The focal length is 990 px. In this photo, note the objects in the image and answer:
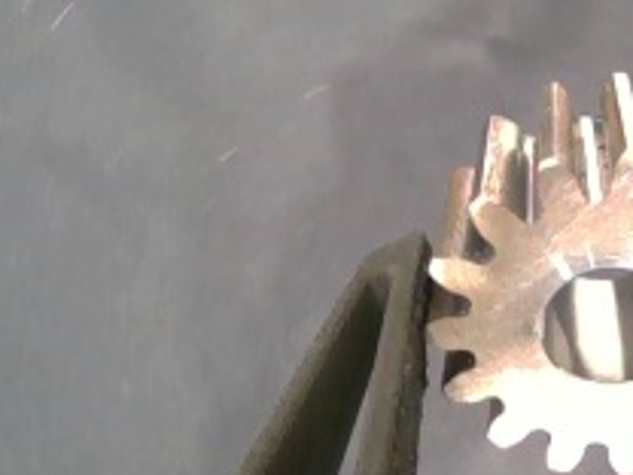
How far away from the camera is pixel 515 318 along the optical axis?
105 millimetres

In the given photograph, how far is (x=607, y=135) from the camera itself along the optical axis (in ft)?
0.352

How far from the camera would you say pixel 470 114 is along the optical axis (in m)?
0.215

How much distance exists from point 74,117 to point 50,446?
0.306 ft

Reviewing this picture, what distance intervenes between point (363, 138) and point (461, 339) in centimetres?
11.8

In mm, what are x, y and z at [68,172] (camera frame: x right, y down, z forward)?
(-54, -14, 238)

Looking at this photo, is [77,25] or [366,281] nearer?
[366,281]

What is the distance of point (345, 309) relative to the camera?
0.346ft

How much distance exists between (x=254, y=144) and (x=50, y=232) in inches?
2.14

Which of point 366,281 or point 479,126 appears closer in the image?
point 366,281

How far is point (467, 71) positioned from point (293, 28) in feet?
0.122

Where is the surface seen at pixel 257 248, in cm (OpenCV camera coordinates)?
(-1.3, 0.3, 23.9)

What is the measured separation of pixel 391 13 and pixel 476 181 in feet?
0.362

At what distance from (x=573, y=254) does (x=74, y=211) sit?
163mm

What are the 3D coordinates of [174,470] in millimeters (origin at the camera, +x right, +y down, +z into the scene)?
(-36, 62, 272)

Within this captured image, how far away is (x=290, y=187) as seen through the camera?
230 millimetres

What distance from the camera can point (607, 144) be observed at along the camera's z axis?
0.106 m

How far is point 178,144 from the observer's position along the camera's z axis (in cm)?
23.1

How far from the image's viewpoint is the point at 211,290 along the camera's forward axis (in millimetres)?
246

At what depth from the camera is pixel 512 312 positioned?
0.105 meters
